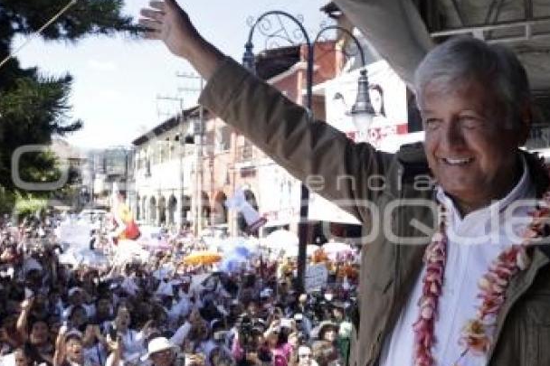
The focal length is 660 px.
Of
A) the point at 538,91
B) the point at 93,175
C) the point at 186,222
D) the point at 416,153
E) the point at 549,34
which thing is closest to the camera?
the point at 416,153

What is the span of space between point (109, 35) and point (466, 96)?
8723 millimetres

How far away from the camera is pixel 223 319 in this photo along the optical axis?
10.1 m

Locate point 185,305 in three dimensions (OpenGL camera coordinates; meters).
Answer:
(-1.53, -2.10, -11.31)

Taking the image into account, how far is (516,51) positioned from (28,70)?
23.4 ft

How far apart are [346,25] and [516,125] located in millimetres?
25004

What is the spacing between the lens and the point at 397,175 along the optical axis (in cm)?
159

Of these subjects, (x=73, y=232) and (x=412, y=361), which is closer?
(x=412, y=361)

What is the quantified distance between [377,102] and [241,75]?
9494 millimetres

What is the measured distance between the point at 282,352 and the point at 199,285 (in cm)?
569

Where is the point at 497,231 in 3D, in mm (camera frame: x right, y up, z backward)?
(501, -110, -1495)

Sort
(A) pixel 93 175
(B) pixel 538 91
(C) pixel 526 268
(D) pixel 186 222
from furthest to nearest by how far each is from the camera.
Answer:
(A) pixel 93 175 > (D) pixel 186 222 > (B) pixel 538 91 > (C) pixel 526 268

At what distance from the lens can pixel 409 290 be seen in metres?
1.55

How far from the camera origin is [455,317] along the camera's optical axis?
1469mm

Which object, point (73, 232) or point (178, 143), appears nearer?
point (73, 232)

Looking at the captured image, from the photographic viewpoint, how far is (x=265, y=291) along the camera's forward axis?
1315cm

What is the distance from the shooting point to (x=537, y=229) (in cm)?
140

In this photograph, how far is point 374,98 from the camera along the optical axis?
1091 cm

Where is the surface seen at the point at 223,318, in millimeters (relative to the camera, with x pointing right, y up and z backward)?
(-793, -2104, -10193)

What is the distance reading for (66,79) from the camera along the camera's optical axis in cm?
901

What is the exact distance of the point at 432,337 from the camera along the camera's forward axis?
147 cm

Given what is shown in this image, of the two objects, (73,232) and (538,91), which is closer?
(538,91)

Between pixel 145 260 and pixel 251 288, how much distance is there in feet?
19.3
